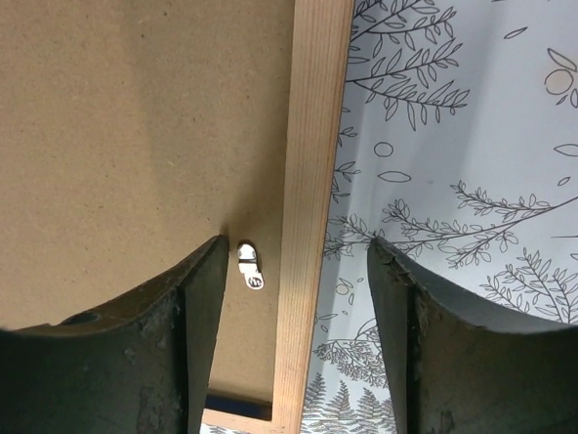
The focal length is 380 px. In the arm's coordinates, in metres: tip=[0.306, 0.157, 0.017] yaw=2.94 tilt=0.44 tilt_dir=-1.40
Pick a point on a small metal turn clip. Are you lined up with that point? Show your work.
Small metal turn clip: pixel (248, 257)
Spot straight below the gripper: (296, 246)
Offset right in the image ≈ -0.019 m
Offset up in the image ≈ -0.007 m
Image right, in the arm's axes = (cos(yaw), sin(yaw)) = (cos(2.94), sin(2.94)) = (-0.980, 0.200)
Image up, in the arm's axes = (-sin(yaw), cos(yaw)) = (-0.200, -0.980)
Move = offset right × image right + offset up × image up = -0.019 × (-0.980, 0.200) + (-0.007) × (-0.200, -0.980) = (0.020, 0.003) m
Goal = tip + move = (0.306, 0.157) + (0.020, 0.003) = (0.326, 0.160) m
Distance to move = √(0.020² + 0.003²) = 0.02022 m
Lined up (within 0.02 m)? 0.02022 ≥ 0.02, so no
